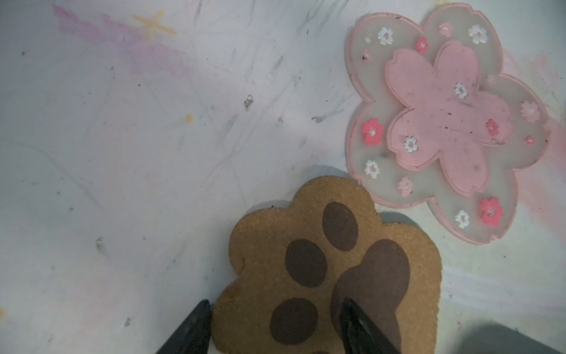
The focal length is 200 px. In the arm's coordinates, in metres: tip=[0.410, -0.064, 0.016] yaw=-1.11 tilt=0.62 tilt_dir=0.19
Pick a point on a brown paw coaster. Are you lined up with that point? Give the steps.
Brown paw coaster: at (306, 260)
Going straight down, the gripper lands at: (271, 300)
Gap right in the picture ≈ 0.019 m
Gap up in the picture ≈ 0.017 m
Picture right, in the arm's axes = (cos(yaw), sin(yaw)) = (cos(-1.11), sin(-1.11)) = (0.445, -0.896)
Picture up, in the arm's axes = (-sin(yaw), cos(yaw)) = (0.896, 0.445)
Move = gap right × picture right + gap up × picture up = 0.019 × (0.445, -0.896) + 0.017 × (0.896, 0.445) = (0.024, -0.009) m
New position = tip + move = (0.410, -0.064) + (0.024, -0.009) = (0.434, -0.073) m
Distance to move = √(0.024² + (-0.009)²) = 0.026 m
Lined up (within 0.02 m)? 0.026 ≥ 0.02, so no
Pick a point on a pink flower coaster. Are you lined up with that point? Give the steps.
Pink flower coaster: at (444, 122)
Going straight down, the gripper lands at: (271, 300)
Gap right in the picture ≈ 0.116 m
Gap up in the picture ≈ 0.098 m
Picture right, in the arm's axes = (cos(yaw), sin(yaw)) = (cos(-1.11), sin(-1.11)) = (0.445, -0.896)
Picture up, in the arm's axes = (-sin(yaw), cos(yaw)) = (0.896, 0.445)
Move = gap right × picture right + gap up × picture up = 0.116 × (0.445, -0.896) + 0.098 × (0.896, 0.445) = (0.139, -0.060) m
New position = tip + move = (0.410, -0.064) + (0.139, -0.060) = (0.549, -0.124) m
Distance to move = √(0.139² + (-0.060)²) = 0.151 m
Lined up (within 0.02 m)? 0.151 ≥ 0.02, so no
